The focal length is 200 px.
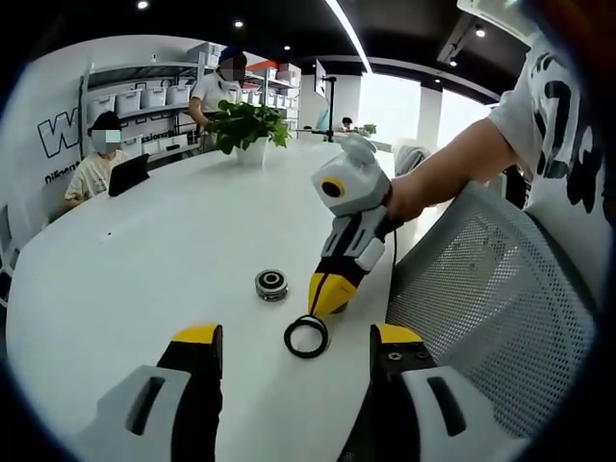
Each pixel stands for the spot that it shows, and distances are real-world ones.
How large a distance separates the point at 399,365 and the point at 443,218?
0.847 ft

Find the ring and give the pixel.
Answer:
[306,337]

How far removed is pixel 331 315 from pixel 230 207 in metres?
0.36

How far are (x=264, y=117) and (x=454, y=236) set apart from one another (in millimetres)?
801

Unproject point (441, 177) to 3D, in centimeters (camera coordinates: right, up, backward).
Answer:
(18.5, 7.6, -22.3)

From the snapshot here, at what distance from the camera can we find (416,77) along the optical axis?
3.49 meters

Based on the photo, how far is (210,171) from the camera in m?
0.76

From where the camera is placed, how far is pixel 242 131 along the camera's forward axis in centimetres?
72.0

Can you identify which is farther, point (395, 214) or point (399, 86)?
point (399, 86)

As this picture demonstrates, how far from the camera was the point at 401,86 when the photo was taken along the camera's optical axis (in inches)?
151.01

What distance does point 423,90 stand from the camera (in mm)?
3645

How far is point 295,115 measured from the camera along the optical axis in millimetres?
4212

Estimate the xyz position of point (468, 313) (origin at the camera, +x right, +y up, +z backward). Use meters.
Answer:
(0.166, -0.081, -0.145)

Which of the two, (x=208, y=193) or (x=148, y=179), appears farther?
(x=148, y=179)

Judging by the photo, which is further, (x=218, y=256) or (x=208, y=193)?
(x=208, y=193)

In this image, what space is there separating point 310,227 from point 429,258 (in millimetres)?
234

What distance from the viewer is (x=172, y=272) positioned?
0.879 feet

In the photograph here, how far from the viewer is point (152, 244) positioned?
1.054ft
